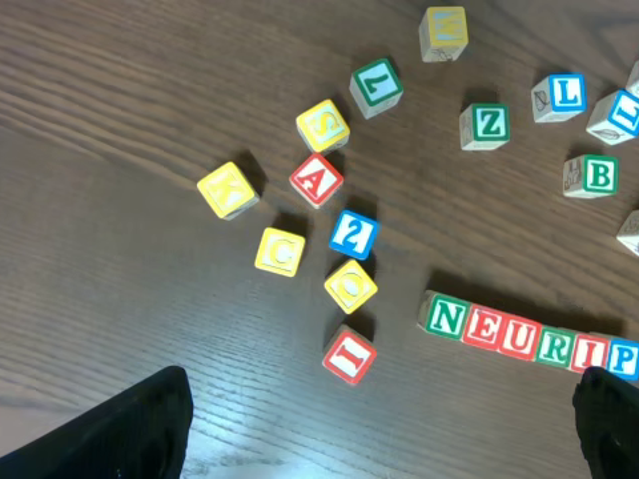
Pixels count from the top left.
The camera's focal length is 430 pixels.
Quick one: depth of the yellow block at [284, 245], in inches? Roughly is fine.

About 12 inches.

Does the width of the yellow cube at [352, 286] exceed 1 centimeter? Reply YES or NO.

YES.

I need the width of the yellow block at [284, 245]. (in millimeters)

I'd estimate 29 millimeters.

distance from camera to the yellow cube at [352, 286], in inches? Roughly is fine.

Maybe 13 inches.

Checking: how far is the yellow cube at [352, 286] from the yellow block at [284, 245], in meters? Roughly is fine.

I get 0.06 meters.

